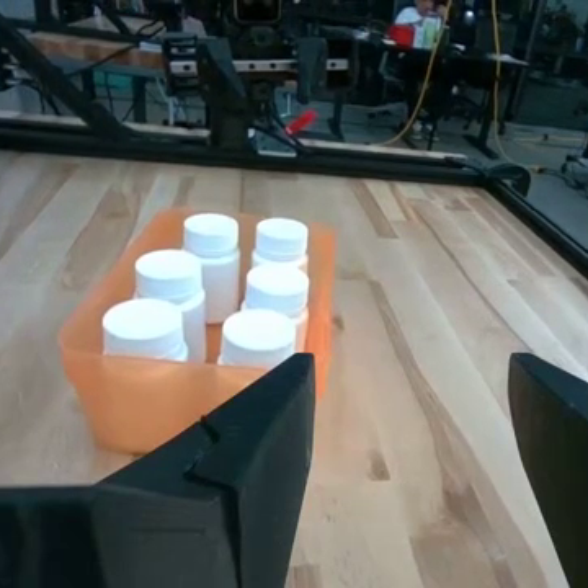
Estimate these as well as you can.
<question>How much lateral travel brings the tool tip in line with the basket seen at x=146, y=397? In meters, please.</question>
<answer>Left 0.113 meters.</answer>
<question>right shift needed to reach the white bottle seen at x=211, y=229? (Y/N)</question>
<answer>N.</answer>
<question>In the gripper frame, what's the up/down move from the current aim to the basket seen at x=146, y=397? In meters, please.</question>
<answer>Down 0.071 meters.</answer>
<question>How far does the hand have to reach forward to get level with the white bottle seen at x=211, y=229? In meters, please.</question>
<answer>0.230 meters.</answer>
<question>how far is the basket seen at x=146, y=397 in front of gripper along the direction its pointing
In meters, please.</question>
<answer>0.110 meters.</answer>
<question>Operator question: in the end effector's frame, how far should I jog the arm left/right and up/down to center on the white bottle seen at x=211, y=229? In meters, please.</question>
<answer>Left 0.113 meters, down 0.023 meters.</answer>
